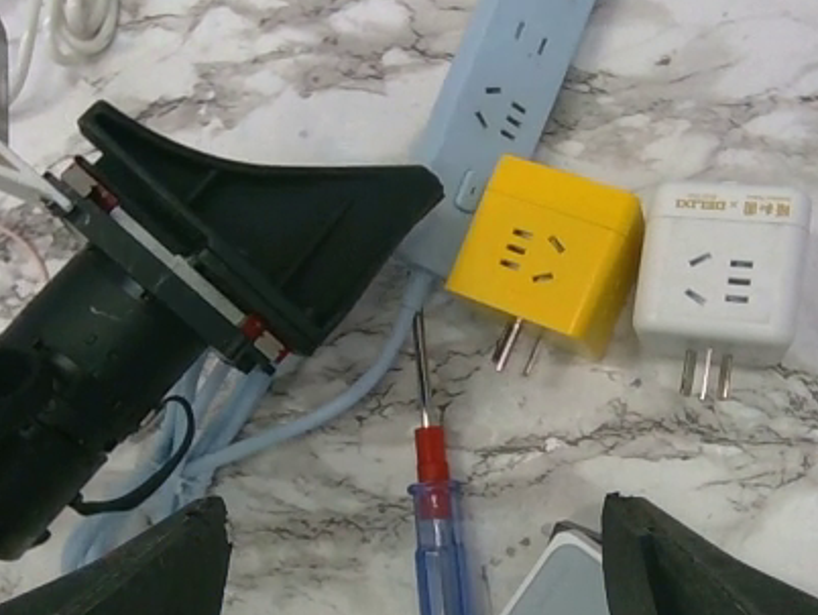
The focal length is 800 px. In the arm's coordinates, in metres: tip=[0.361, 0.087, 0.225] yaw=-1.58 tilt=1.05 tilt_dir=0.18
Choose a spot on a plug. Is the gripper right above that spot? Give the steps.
Plug: at (721, 271)
Where the gripper would land: (571, 522)
Error right in the picture ≈ 0.060 m
Error up in the picture ≈ 0.088 m
Picture right, in the arm's axes = (cos(yaw), sin(yaw)) = (cos(-1.58), sin(-1.58)) = (-0.009, -1.000)
Picture up, in the arm's axes = (-sin(yaw), cos(yaw)) = (1.000, -0.009)
Move = error right · picture right + error up · picture up = 0.060 · (-0.009, -1.000) + 0.088 · (1.000, -0.009) = (0.087, -0.061) m
Goal = tip + move = (0.361, 0.087) + (0.087, -0.061) = (0.448, 0.026) m
Distance to move = √(0.087² + (-0.061)²) = 0.106 m
Lined up (within 0.02 m)? 0.106 ≥ 0.02, so no
